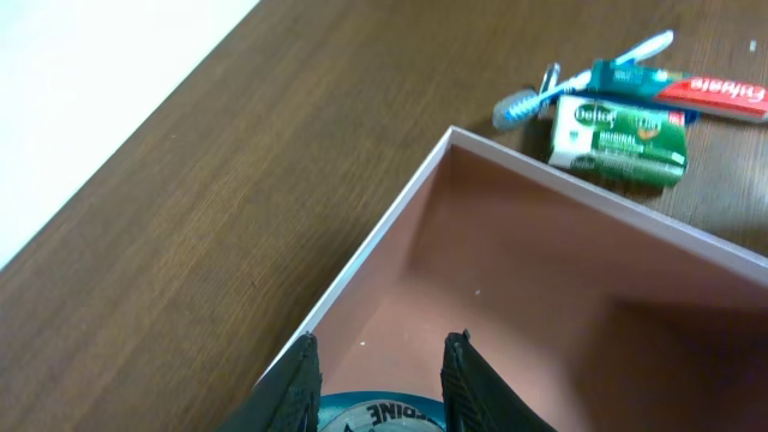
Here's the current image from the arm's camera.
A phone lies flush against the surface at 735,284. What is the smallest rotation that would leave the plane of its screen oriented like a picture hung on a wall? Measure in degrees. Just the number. 4
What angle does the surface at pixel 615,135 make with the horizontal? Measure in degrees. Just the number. 5
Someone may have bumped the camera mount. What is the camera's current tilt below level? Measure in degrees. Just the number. 61
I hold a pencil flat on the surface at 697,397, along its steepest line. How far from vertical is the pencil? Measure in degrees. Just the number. 89
